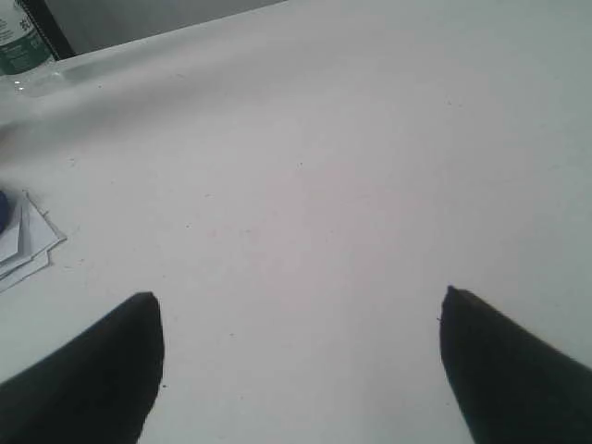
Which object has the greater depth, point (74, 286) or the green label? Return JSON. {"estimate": "green label"}
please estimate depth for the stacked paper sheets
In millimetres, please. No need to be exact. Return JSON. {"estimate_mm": 378}
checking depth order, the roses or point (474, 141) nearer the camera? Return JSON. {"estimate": null}
